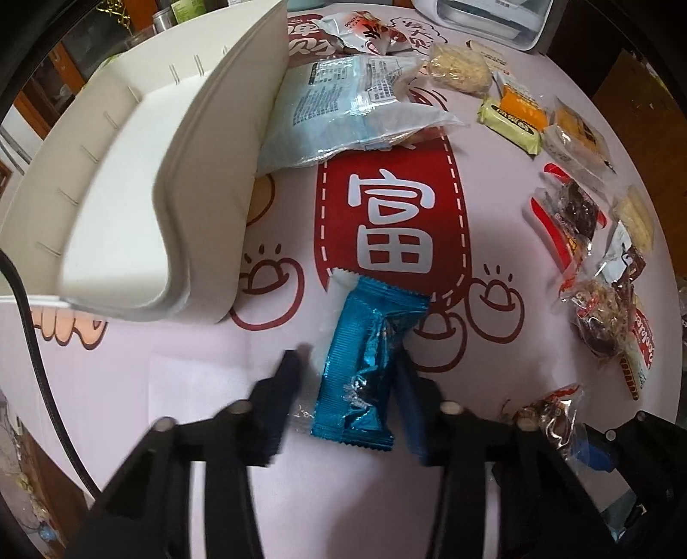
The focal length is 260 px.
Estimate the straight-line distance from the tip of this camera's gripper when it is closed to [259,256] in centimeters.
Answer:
7.1

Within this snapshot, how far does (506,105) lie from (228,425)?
0.929 feet

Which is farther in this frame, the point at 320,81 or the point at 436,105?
the point at 436,105

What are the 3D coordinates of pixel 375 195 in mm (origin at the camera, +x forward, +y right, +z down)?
(150, 20, -57)

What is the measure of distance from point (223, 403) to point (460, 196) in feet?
0.609

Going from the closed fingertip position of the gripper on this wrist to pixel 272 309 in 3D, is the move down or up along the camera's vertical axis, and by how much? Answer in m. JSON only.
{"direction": "up", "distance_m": 0.025}

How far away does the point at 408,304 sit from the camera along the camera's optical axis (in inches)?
4.44

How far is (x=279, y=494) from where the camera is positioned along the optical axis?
0.346ft

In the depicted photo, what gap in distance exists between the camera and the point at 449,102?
18.1 cm

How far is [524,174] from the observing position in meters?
0.158

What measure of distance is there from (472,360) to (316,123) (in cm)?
15.6

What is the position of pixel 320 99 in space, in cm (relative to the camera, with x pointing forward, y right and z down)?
(13.4, -1.3, -12.0)

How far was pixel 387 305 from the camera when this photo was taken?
111 millimetres

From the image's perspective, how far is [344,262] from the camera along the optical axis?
0.139m

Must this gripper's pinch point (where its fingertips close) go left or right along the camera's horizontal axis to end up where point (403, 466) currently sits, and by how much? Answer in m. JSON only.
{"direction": "right", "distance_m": 0.031}

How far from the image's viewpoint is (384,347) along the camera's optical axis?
0.106 meters

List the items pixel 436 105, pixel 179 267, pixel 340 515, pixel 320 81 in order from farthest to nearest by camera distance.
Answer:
pixel 436 105 > pixel 320 81 > pixel 340 515 > pixel 179 267

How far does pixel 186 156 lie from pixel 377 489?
0.544ft

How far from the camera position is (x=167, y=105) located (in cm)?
19.5

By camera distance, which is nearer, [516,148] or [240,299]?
[240,299]

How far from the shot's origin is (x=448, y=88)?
18.9 centimetres

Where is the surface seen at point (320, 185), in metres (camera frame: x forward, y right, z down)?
(0.153, -0.013, -0.064)

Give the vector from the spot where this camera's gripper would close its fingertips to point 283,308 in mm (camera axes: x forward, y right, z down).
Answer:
(2, -30, -26)

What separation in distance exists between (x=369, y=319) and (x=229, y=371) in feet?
0.255

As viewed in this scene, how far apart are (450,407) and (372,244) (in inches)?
3.65

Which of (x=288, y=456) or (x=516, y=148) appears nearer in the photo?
(x=288, y=456)

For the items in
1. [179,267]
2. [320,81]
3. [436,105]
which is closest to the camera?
[179,267]
